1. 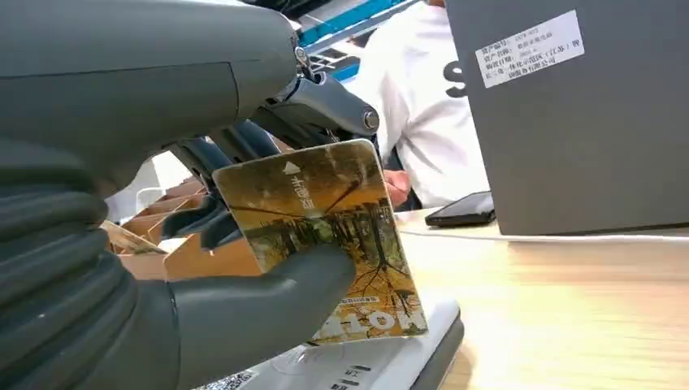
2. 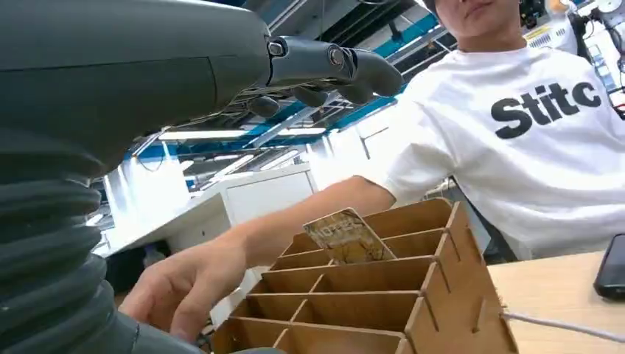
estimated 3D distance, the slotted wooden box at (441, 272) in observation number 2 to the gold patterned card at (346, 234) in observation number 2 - 2.6 inches
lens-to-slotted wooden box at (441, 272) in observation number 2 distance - 7.3 inches
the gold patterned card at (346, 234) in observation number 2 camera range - 8.7 inches
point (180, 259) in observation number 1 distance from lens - 9.3 inches
